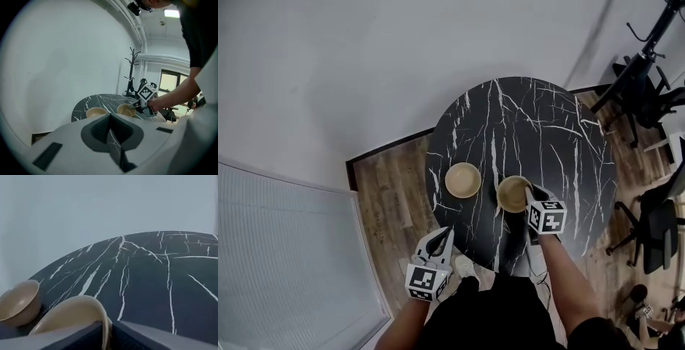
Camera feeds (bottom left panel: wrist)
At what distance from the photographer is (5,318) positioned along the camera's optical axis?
185 millimetres

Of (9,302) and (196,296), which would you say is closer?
(196,296)

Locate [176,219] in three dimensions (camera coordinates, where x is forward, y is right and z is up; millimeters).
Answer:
(687, 438, 280)

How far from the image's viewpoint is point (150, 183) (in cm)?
58.7

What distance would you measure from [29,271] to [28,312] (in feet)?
2.629

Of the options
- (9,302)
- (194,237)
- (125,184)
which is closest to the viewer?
(9,302)

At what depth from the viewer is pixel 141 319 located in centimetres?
16.7

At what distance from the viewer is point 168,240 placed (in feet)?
1.291

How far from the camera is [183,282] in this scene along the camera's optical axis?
0.210m

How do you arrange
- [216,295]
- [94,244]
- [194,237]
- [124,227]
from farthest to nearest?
[124,227] > [94,244] > [194,237] > [216,295]

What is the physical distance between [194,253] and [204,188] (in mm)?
666

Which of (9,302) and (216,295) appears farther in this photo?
(9,302)

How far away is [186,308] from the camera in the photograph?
0.162 meters

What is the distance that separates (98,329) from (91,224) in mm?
675

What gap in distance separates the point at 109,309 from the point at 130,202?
0.628m

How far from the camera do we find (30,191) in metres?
0.570

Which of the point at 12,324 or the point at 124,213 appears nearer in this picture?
the point at 12,324

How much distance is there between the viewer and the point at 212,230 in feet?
2.343

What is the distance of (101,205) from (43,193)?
1.144 feet

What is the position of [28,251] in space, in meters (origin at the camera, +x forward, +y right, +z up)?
(0.753, -0.577, 0.079)

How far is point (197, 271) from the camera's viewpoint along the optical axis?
8.86 inches

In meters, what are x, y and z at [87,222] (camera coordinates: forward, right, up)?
(0.687, -0.127, 0.240)

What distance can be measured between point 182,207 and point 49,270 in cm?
82.1
